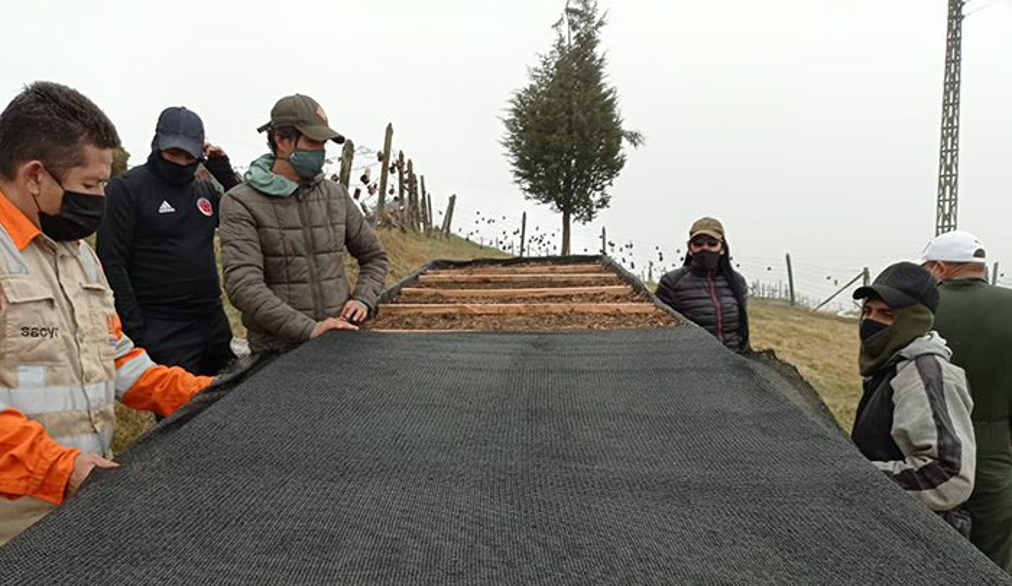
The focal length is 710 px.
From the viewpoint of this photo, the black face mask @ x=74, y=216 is 1.6 meters away.
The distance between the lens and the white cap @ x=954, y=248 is 2.7 meters.
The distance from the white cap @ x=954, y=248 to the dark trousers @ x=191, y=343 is 2.9 meters.
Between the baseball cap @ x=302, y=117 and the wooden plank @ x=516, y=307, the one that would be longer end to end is the wooden plank.
